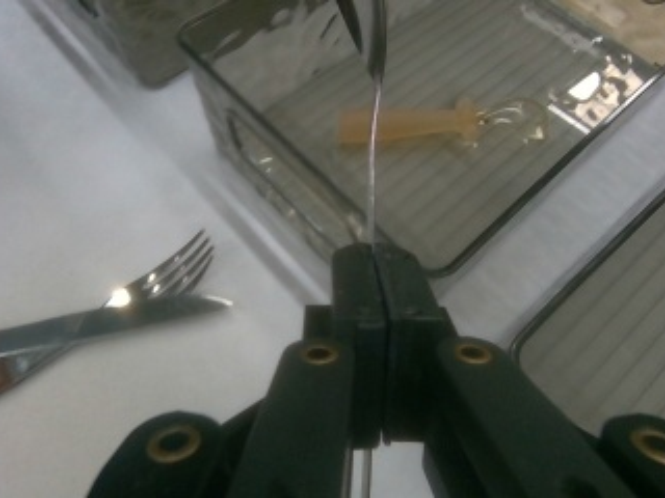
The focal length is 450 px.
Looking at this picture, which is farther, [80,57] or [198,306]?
[80,57]

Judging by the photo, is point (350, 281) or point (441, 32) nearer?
point (350, 281)

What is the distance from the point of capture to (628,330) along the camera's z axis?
0.222 m

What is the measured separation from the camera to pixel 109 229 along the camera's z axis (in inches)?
9.24

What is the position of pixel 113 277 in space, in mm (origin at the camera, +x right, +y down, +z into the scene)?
(-109, 14, 224)

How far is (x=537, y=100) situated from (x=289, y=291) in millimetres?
194

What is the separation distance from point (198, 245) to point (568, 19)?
0.291 metres

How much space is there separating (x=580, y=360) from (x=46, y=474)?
0.243m

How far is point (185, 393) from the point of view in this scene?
0.664ft

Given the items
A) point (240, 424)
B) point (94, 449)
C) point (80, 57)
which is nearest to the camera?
point (240, 424)

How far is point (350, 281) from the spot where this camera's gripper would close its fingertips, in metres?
0.024

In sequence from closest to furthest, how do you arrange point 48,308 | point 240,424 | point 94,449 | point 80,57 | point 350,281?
point 240,424, point 350,281, point 94,449, point 48,308, point 80,57

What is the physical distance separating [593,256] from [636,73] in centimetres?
14.4

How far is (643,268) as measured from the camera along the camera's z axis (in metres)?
0.236

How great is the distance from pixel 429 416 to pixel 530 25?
317mm

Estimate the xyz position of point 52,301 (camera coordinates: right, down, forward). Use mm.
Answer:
(-136, 26, 217)

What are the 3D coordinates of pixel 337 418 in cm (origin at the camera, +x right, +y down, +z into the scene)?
(0.1, 2.1, 5.7)

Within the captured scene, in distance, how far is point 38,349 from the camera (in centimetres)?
20.1

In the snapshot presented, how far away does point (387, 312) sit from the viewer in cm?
8.0

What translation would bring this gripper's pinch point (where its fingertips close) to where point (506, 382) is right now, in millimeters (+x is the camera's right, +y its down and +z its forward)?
(16, 12, -49)

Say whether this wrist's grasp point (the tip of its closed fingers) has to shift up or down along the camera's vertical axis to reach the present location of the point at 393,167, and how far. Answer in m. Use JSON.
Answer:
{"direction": "up", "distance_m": 0.053}

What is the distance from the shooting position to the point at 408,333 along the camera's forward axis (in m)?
0.077

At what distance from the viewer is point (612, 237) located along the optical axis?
0.244 m

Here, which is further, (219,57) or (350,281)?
(219,57)

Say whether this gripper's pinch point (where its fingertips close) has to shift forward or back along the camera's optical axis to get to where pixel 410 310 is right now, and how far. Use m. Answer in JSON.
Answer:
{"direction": "back", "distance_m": 0.033}

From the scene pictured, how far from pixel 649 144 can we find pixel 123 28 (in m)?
0.307

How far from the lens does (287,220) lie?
0.776ft
